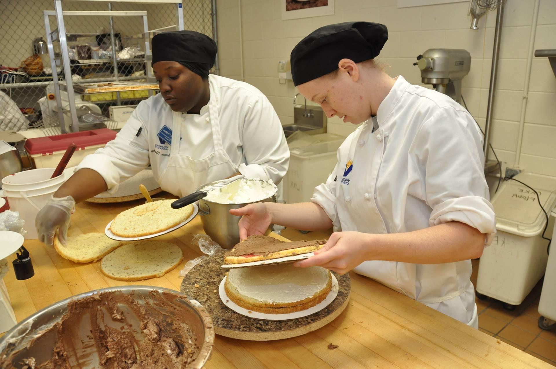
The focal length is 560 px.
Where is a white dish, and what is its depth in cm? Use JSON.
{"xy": [279, 316], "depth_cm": 129.3}
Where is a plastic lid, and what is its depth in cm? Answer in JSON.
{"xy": [68, 139], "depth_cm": 244.9}
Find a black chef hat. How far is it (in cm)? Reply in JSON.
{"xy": [335, 48], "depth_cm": 137.3}
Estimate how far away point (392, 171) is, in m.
1.446
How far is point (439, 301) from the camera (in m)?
1.510
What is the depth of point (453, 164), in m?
1.335
